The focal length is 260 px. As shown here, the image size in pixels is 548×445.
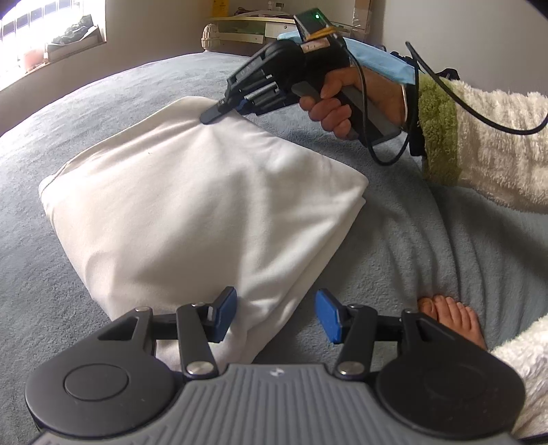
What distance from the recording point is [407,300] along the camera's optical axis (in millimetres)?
207

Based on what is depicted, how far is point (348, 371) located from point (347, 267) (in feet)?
0.522

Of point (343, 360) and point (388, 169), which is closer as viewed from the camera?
point (343, 360)

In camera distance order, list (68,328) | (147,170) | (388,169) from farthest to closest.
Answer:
(388,169), (147,170), (68,328)

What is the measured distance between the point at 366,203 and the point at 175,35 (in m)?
1.830

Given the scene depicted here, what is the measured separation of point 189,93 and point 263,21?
1.186m

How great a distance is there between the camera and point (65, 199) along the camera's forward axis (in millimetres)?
181

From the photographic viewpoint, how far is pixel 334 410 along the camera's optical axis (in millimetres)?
47

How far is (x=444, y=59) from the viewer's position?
3.179 feet

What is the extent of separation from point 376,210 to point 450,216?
116 millimetres

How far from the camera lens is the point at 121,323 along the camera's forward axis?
0.079 meters

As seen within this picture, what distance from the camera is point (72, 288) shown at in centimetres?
16.6

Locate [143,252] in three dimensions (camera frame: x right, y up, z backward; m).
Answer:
(-0.089, -0.010, -0.156)

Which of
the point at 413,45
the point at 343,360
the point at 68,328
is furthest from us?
the point at 413,45

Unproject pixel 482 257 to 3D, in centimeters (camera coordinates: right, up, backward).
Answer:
(25.7, -2.4, -24.3)

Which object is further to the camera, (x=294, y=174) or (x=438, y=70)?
(x=438, y=70)

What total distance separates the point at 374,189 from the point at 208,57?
86.4cm

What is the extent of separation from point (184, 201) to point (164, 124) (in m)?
0.166

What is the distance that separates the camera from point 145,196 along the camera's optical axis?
0.629ft

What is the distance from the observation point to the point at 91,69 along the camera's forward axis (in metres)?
0.988

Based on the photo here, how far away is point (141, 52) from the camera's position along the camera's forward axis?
1.160 metres

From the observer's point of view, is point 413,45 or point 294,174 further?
point 413,45

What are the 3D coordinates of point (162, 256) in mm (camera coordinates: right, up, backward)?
(-75, -12, -158)
